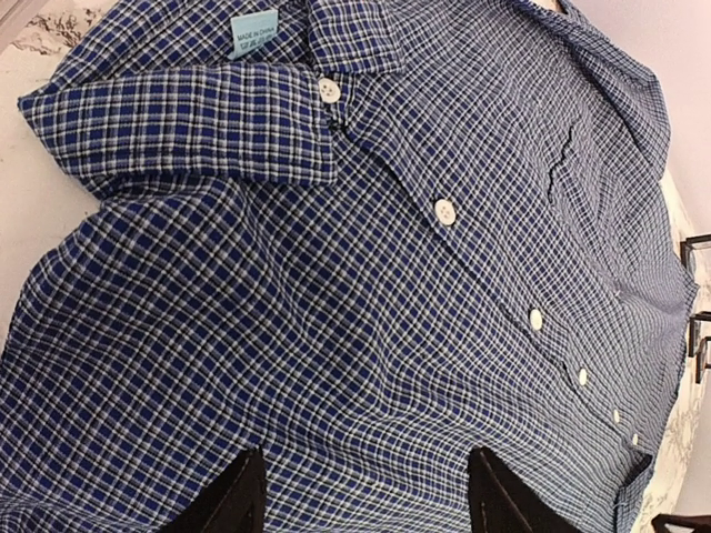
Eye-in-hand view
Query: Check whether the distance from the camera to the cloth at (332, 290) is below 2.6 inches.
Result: no
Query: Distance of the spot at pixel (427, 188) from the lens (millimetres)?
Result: approximately 185 millimetres
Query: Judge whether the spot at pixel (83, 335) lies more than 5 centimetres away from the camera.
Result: yes
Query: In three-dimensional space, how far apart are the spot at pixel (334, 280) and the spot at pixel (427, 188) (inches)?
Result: approximately 2.8 inches
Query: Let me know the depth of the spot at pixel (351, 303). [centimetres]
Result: approximately 15.8 centimetres
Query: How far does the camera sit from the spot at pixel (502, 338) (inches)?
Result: approximately 8.0 inches
